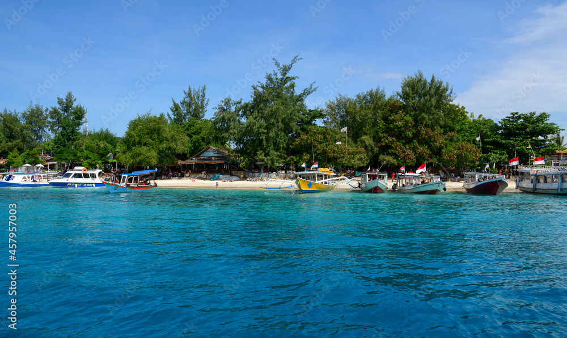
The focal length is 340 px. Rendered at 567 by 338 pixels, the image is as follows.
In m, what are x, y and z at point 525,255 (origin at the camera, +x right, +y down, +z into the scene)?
(8.48, 3.02, 11.86)

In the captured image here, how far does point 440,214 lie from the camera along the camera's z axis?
21406 mm

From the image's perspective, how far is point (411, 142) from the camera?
4625 cm

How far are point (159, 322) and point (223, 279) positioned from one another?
2.54 m

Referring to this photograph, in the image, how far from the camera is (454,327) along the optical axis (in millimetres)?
6945

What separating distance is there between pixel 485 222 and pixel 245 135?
33.2 m

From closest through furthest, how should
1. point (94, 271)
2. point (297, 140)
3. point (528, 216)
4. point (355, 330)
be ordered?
point (355, 330), point (94, 271), point (528, 216), point (297, 140)

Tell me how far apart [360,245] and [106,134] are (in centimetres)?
7161

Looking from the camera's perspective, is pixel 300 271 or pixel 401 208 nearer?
pixel 300 271

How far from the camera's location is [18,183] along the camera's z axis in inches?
1652

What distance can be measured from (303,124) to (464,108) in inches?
1445

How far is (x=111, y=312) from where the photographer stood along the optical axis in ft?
24.7

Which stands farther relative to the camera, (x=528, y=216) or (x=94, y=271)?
(x=528, y=216)

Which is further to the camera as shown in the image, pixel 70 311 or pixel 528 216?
pixel 528 216

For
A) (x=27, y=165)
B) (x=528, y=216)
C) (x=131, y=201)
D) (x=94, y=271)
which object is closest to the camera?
(x=94, y=271)

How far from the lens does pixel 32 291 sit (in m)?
8.66

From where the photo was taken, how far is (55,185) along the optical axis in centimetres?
4172

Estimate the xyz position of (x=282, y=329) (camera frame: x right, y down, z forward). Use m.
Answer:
(-0.02, 3.24, 6.87)

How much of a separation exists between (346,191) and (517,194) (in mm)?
16895

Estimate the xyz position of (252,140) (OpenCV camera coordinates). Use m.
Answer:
(-4.31, -4.00, 47.34)

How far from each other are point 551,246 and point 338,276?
30.4ft

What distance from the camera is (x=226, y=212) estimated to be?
2192 centimetres

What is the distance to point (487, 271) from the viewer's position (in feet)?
33.5
